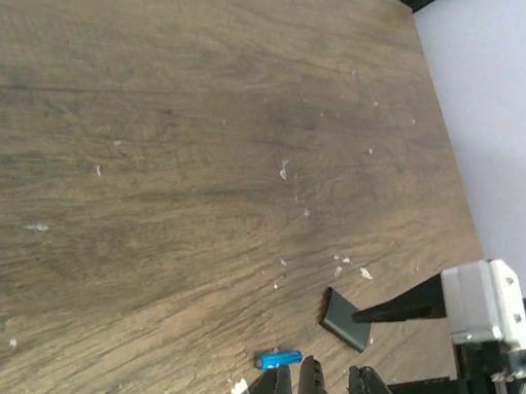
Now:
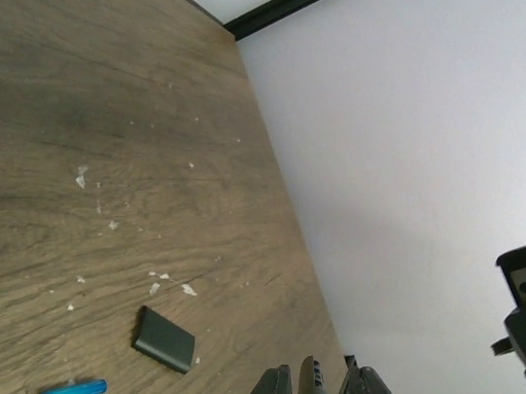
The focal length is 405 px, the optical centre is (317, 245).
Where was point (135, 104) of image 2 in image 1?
[324, 96]
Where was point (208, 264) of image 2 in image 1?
[383, 249]
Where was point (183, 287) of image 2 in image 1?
[361, 271]
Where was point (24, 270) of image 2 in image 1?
[244, 253]
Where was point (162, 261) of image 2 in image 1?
[344, 246]
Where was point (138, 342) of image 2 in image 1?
[325, 319]
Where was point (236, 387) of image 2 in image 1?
[403, 369]
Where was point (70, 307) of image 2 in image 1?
[275, 285]
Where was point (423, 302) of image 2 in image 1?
out of view
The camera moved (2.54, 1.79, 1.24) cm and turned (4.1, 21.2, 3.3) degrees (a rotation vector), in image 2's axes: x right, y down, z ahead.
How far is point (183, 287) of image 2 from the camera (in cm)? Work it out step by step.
Match in image 1: (361, 271)
Lens distortion: small
With the camera's turn undone = (361, 271) rotated by (-4.1, -21.2, -3.3) degrees = (211, 304)
Shift in x = 211 - 183 = 28 px
Pixels from centre = 211 - 317 = -106 px
Depth = (focal length * move right - pixels from centre * move ahead) / shift = (405 * 2.54 - (-106) * 1.24) / 28 = (1028.7 - (-131.44)) / 28 = 1160.14 / 28 = 41.4 cm
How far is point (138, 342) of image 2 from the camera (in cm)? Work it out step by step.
Match in image 1: (325, 319)
Lens distortion: small
With the camera's turn undone = (325, 319) rotated by (-4.1, -21.2, -3.3) degrees = (174, 359)
Shift in x = 174 - 138 = 36 px
Pixels from centre = 174 - 317 = -143 px
Depth = (focal length * move right - pixels from centre * move ahead) / shift = (405 * 2.54 - (-143) * 1.24) / 36 = (1028.7 - (-177.32)) / 36 = 1206.02 / 36 = 33.5 cm
